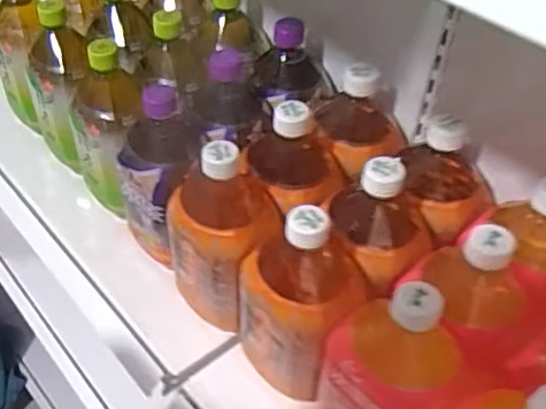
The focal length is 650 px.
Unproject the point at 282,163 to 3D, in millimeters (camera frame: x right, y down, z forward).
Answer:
(7, -37, 617)

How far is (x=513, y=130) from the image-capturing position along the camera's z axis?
57.4 centimetres

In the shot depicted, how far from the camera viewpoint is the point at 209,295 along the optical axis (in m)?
0.598

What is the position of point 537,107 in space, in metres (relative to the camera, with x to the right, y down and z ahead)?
(0.207, -0.075, 0.553)

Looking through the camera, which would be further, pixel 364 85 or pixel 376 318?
pixel 364 85

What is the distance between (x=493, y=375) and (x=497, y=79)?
0.240 metres

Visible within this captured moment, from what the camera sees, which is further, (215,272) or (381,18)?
(381,18)

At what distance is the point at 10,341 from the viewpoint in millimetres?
1558

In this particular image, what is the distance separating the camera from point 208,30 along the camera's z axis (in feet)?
2.507

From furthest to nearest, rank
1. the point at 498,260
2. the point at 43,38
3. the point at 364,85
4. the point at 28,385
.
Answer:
the point at 28,385
the point at 43,38
the point at 364,85
the point at 498,260

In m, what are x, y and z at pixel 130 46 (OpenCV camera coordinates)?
(-0.162, -0.179, 0.738)

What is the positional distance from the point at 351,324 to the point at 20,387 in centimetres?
133.0

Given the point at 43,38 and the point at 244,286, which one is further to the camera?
the point at 43,38

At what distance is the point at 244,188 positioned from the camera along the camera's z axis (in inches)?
22.00

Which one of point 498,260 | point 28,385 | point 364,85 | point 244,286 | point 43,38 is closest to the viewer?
point 498,260

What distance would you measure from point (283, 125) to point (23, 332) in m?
1.252

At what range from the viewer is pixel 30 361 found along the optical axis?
1.558 meters

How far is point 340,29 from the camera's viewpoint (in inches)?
31.19

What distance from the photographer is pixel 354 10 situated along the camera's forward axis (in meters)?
0.774

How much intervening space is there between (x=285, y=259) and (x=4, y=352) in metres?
1.262

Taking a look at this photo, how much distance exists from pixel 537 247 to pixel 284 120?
0.771 ft

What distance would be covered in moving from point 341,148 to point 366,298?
0.568 ft

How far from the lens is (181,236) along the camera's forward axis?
57.9 centimetres
